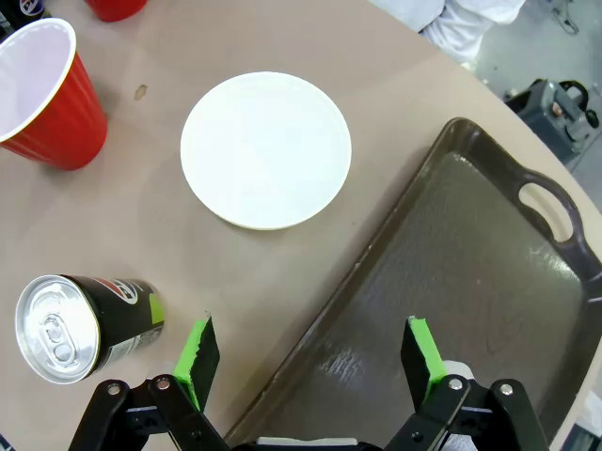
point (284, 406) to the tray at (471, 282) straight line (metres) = 0.185
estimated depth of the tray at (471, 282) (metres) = 0.269
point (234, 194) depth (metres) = 0.210
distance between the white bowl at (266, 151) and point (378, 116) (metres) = 0.125
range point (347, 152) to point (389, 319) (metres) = 0.131
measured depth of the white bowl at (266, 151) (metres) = 0.219
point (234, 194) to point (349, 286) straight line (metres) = 0.104
